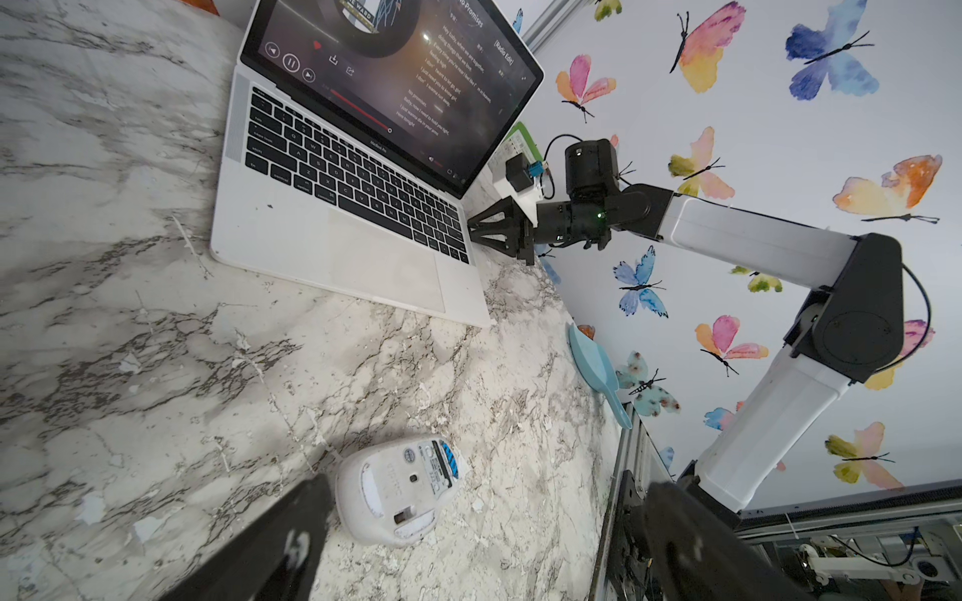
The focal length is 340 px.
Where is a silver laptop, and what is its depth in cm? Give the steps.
Location: (379, 94)
Opposite edges: (229, 108), (484, 162)
Size in pixels = √((484 − 229)² + (162 − 108)²) = 261 px
True size ≈ 30.7 cm
Depth = focal length × true size / size in pixels = 340 × 30.7 / 261 = 40.0 cm
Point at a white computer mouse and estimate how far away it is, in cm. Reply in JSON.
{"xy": [396, 483], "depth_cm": 23.6}
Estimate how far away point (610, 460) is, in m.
0.581
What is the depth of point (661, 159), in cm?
63.4
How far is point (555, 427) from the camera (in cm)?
49.5
